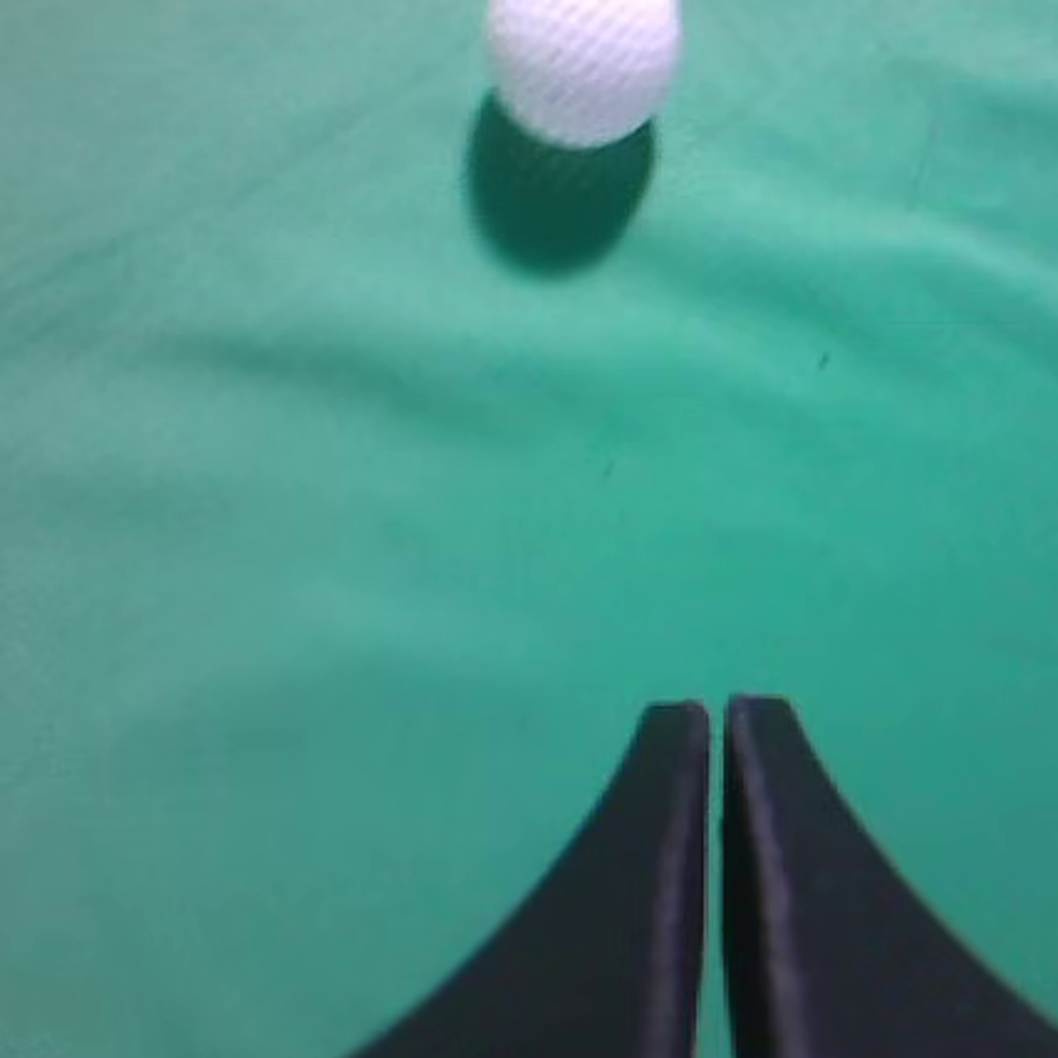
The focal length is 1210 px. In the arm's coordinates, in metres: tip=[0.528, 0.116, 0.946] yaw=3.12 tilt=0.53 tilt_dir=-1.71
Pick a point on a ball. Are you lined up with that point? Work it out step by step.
Ball: pixel (585, 18)
Spot straight below the gripper: (673, 724)
Offset right in the image ~ -0.020 m
Offset up in the image ~ 0.133 m
Image right, in the arm's axes = (cos(yaw), sin(yaw)) = (cos(3.12), sin(3.12)) = (-1.000, 0.022)
Image up, in the arm's axes = (-sin(yaw), cos(yaw)) = (-0.022, -1.000)
Move = offset right * image right + offset up * image up = -0.020 * (-1.000, 0.022) + 0.133 * (-0.022, -1.000) = (0.017, -0.133) m
Target = tip + move = (0.528, 0.116) + (0.017, -0.133) = (0.545, -0.017) m
Distance to move = sqrt(0.017**2 + (-0.133)**2) = 0.134 m
Lined up (within 0.02 m)? 0.134 >= 0.02, so no
